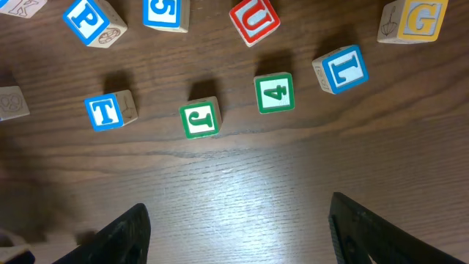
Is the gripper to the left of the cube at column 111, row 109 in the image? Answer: no
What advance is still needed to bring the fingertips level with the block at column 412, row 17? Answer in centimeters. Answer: Something like 12.3 cm.
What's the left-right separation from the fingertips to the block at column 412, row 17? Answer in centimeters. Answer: About 13.4 cm to the right, I think.
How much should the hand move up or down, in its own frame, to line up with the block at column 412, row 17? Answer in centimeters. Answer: You'd move 7.5 cm up.
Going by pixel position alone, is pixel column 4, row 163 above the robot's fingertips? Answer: Yes.
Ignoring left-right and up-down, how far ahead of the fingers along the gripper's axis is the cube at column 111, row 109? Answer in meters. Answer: I'd say 0.124 m.
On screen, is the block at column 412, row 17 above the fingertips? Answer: Yes.
